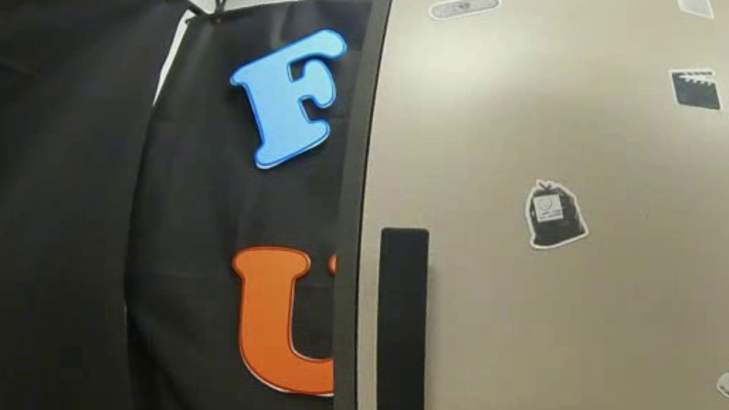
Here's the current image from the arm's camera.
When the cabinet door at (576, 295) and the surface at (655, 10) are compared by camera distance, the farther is the surface at (655, 10).
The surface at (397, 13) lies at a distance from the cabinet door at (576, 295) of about 296 mm.
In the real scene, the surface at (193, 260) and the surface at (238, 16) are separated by 690 mm, point to point.
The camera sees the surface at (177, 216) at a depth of 874 mm.
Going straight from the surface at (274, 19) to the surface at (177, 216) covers 566 mm.
